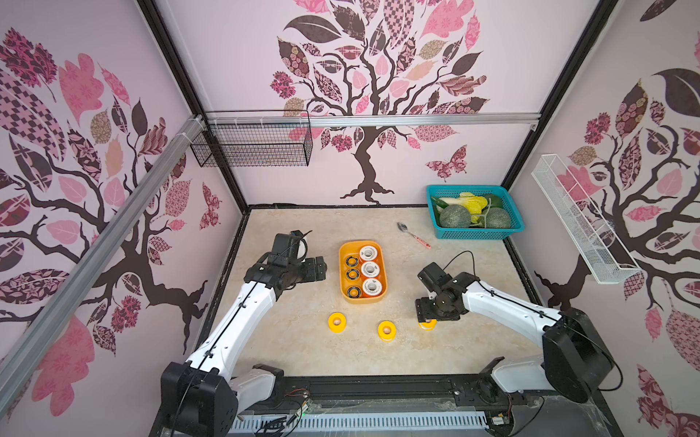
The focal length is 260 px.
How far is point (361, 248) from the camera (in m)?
1.023
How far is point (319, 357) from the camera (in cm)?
82.8
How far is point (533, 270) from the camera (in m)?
1.021
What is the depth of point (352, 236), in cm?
113.2
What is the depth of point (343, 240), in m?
1.108
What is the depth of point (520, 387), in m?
0.580
